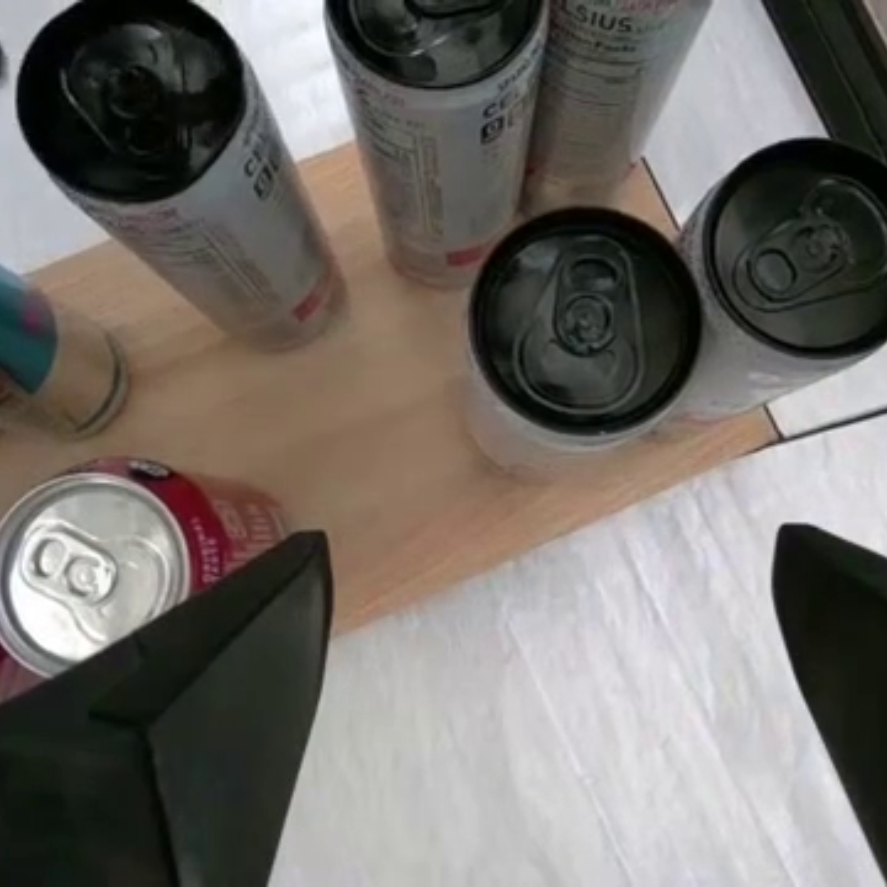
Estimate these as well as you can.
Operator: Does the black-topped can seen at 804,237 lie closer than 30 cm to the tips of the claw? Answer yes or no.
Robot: yes
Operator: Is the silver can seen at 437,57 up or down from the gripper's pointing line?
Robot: up
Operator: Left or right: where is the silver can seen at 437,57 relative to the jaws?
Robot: left
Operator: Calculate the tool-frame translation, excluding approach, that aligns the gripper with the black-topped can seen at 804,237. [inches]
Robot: right 2.6 in; up 1.4 in
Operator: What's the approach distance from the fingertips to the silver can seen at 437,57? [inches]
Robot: 4.7 in
